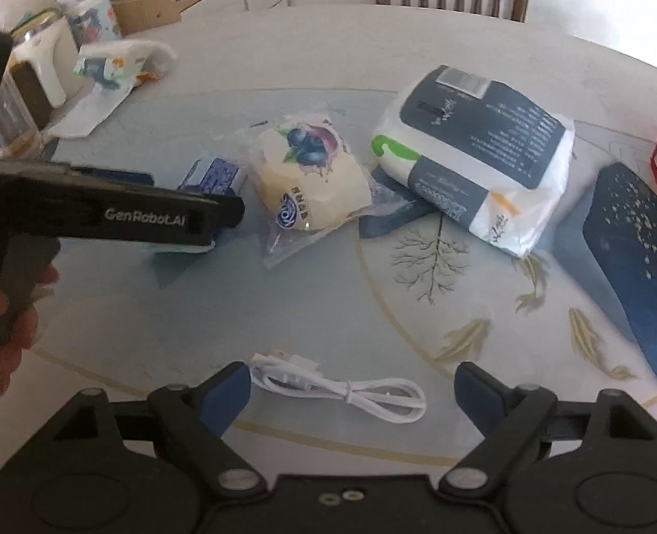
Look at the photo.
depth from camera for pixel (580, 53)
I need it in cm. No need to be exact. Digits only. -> 39
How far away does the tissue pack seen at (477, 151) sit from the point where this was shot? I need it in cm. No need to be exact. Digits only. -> 20
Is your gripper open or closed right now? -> My gripper is open.
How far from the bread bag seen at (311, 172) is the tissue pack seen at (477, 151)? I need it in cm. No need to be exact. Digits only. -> 9
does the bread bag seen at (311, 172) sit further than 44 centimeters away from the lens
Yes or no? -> No.
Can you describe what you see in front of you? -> I see a table with a leaf-patterned cover holding a white cable, a pale snack in a clear wrapper, a small blue pack and a larger white-and-blue pack, with a hand holding a black GenRobotAI device at the left.
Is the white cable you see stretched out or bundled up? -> It is bundled up in loops.
